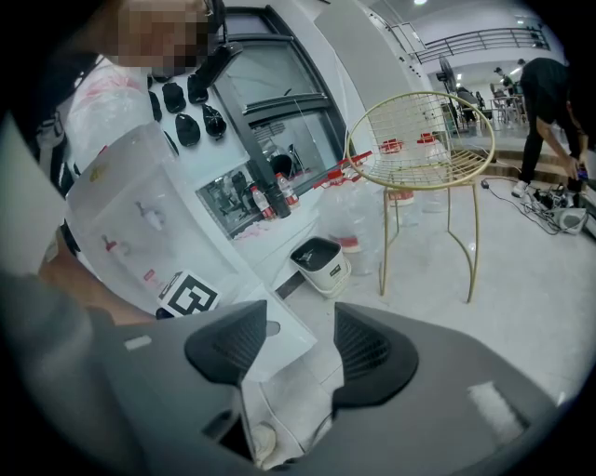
**Guess how far pixel (316, 147) is from the lens. Use a full sentence.**
The depth of pixel (316, 147) is 1.212 metres.

**nearer the camera? pixel (354, 146) or pixel (273, 228)
Use a full sentence.**
Comparing pixel (354, 146) and pixel (273, 228), the smaller distance from the camera belongs to pixel (273, 228).

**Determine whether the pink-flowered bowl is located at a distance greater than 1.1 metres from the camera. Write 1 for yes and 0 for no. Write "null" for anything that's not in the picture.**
null

**Locate the small bin with one point. Write "null" for anything that's not in the picture.**
(318, 261)

